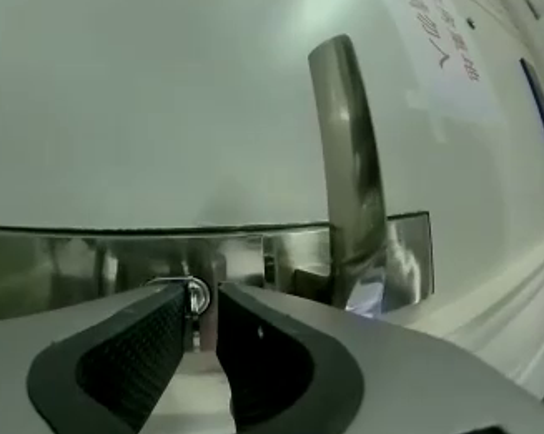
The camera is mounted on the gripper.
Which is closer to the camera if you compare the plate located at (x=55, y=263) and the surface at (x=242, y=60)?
plate located at (x=55, y=263)

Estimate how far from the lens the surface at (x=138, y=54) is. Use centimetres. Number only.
12.2

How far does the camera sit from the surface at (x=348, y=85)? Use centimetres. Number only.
10.4

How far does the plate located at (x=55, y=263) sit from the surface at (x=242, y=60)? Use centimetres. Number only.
17.1

